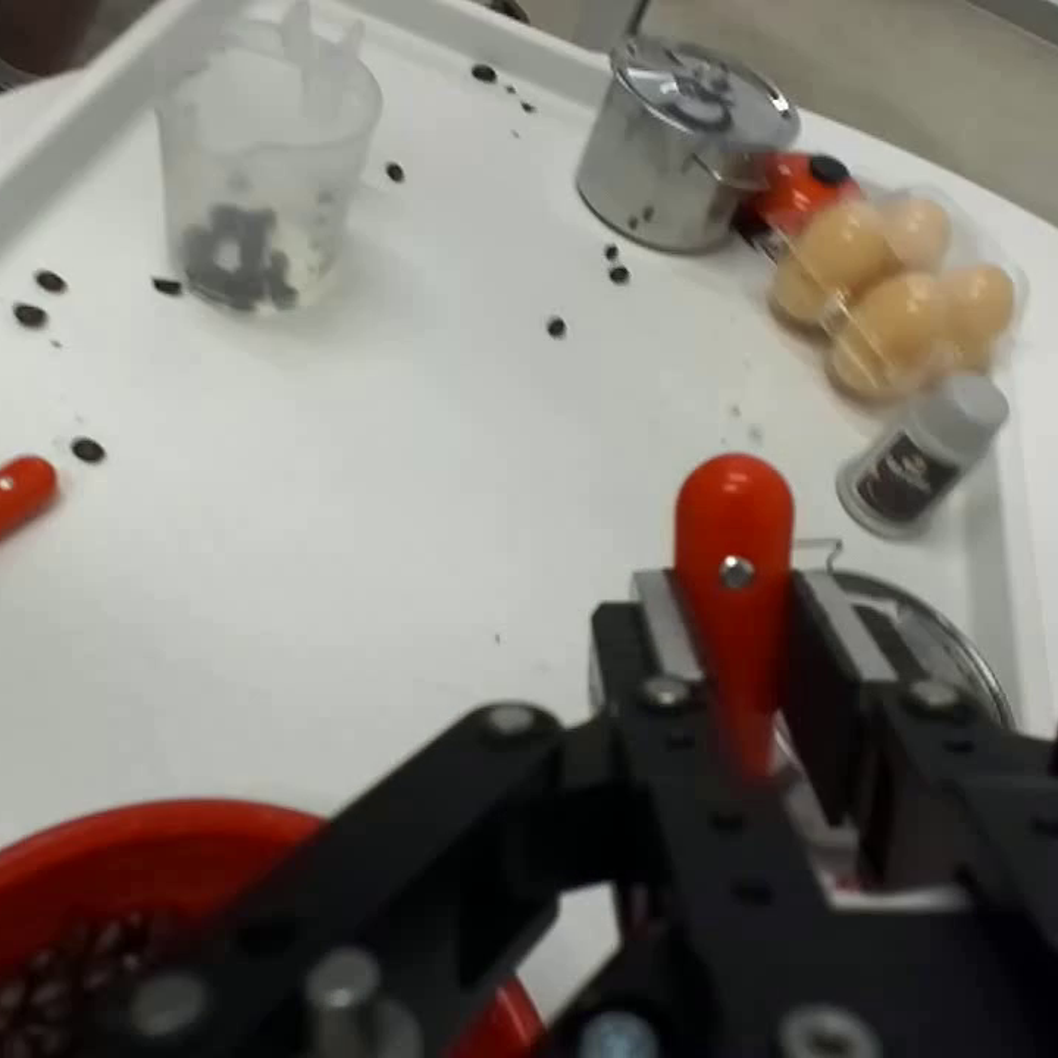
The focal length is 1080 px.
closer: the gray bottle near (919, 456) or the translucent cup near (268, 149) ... translucent cup
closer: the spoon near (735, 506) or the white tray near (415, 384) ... spoon
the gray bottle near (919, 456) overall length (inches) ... 3
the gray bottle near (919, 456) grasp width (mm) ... 36
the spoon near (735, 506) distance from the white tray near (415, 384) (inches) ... 11
